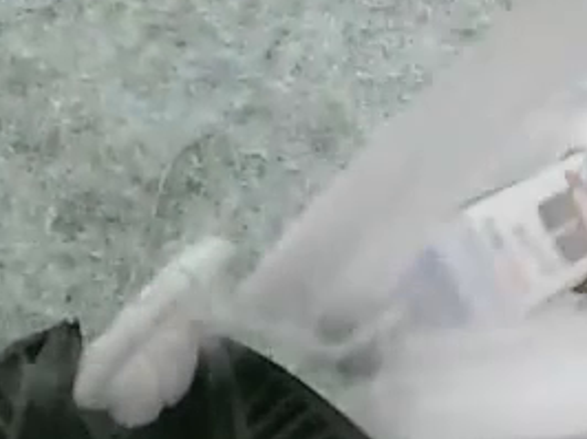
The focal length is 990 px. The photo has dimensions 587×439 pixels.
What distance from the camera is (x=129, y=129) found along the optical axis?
0.758ft

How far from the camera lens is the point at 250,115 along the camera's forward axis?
0.243m

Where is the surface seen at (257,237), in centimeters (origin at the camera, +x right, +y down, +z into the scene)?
(-0.8, 0.4, 22.9)

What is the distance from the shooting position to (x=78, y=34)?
239mm

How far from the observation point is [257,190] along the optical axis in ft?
0.768

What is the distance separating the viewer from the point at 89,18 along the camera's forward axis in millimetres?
241

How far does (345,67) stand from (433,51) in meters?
0.027

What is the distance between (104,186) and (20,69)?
0.036 m

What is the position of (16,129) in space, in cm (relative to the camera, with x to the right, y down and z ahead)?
(-6.3, -2.1, 22.2)

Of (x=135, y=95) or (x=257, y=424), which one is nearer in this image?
(x=257, y=424)

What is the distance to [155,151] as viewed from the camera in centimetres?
23.0

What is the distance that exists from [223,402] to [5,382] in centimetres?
2.6

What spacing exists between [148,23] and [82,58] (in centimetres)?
2.1

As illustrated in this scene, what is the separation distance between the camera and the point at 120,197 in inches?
8.76

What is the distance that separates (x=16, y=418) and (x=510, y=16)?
21.3 centimetres

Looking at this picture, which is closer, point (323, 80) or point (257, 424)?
point (257, 424)

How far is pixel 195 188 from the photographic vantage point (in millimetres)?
230

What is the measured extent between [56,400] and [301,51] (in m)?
0.155

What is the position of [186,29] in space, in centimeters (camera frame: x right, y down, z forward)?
(-2.7, -4.8, 24.9)

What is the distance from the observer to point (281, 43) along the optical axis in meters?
0.256
